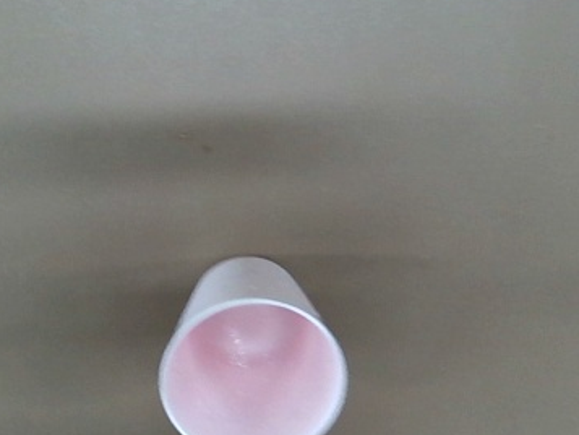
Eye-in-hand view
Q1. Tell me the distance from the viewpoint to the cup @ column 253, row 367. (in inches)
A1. 12.8

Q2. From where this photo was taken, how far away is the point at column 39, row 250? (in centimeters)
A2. 31.0

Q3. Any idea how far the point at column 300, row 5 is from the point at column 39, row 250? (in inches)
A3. 6.9

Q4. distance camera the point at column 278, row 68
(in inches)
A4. 11.8

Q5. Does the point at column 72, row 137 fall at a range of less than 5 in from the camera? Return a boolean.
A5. false

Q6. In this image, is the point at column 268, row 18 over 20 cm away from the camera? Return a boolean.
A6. true

